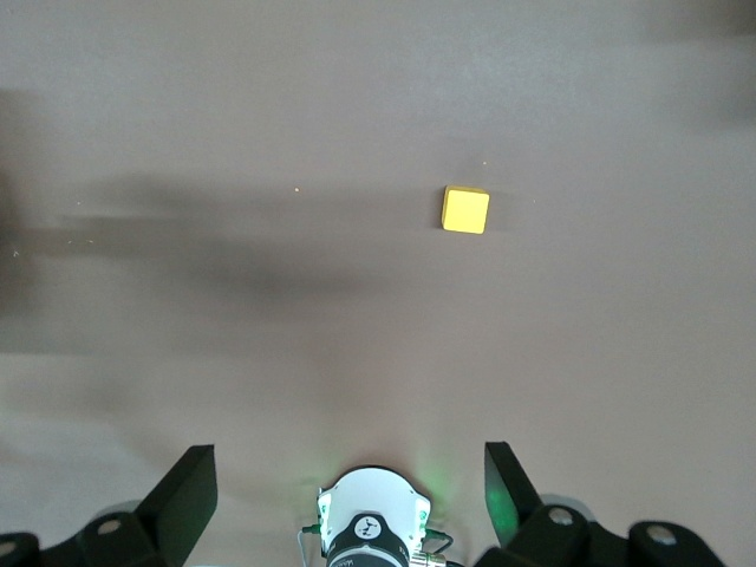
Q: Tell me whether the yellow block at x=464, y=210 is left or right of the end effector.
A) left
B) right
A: B)
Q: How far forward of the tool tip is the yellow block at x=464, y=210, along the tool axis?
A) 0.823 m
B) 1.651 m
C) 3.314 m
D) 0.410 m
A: D)
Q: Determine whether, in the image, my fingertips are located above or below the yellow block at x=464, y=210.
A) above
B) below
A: B)
